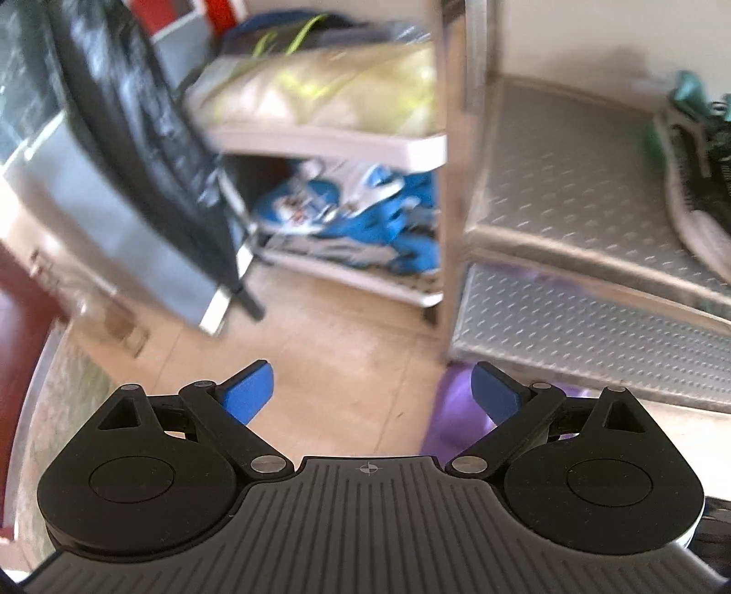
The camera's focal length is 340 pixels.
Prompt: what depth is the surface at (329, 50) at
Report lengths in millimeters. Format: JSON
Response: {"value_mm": 276}

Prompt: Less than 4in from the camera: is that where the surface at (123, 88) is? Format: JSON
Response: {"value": false}

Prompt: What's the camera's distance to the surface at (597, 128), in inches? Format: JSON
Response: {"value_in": 11.9}

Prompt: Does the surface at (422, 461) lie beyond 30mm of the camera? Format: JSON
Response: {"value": true}

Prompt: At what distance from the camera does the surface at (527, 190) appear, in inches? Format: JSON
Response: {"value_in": 10.5}

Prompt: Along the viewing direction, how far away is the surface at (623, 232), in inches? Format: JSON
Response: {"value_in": 9.1}

